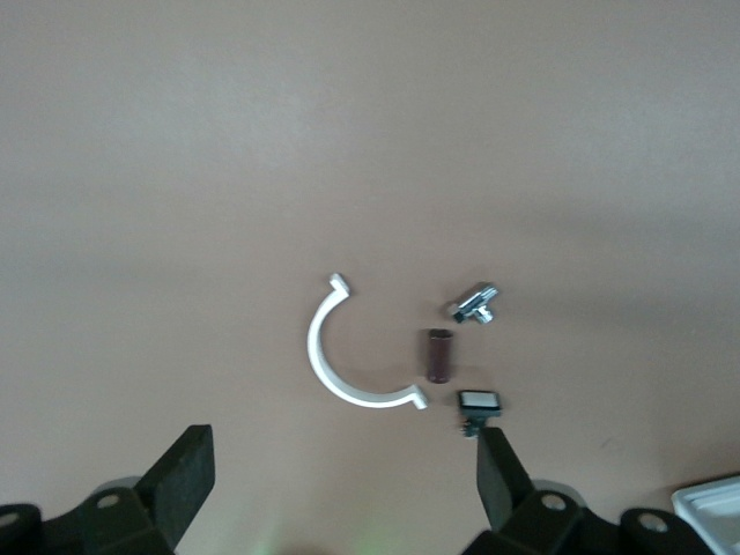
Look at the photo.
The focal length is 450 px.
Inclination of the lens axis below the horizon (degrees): 75
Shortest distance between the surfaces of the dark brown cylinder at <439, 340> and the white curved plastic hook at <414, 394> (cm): 1.9
